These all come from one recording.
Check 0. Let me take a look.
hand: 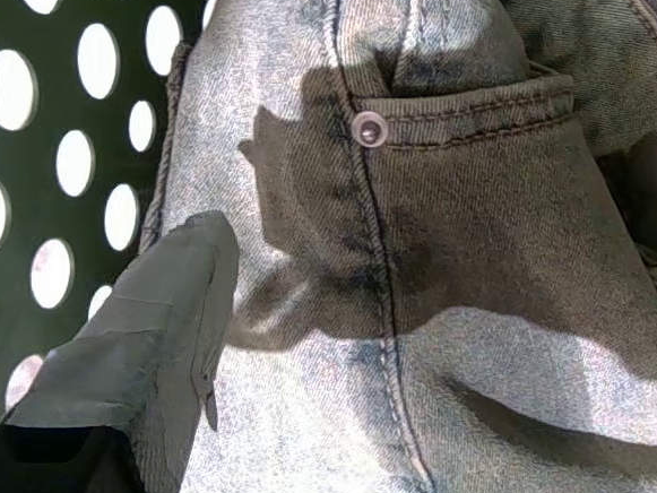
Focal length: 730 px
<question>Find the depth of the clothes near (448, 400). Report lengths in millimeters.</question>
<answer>It's 157 millimeters away.</answer>
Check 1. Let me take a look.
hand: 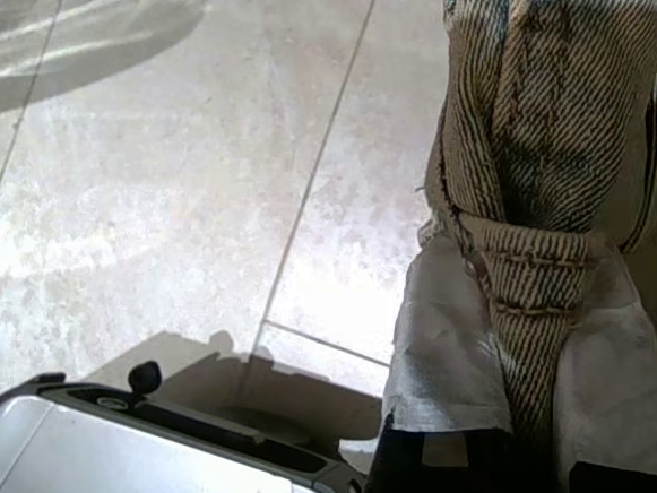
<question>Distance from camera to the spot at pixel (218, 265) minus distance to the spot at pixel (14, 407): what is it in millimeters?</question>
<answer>240 millimeters.</answer>
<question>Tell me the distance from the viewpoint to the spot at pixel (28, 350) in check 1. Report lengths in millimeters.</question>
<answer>It's roughly 836 millimeters from the lens.</answer>
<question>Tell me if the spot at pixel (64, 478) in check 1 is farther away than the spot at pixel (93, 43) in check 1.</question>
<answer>no</answer>
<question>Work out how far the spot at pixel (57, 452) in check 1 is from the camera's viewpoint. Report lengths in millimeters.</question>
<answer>It's roughly 530 millimeters from the lens.</answer>
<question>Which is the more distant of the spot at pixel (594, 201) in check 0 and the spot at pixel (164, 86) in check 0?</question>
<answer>I think the spot at pixel (164, 86) in check 0.</answer>
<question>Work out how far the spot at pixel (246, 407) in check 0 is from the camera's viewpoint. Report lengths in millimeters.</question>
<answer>Somewhere near 174 millimeters.</answer>
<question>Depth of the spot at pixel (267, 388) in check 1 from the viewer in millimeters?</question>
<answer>About 755 millimeters.</answer>
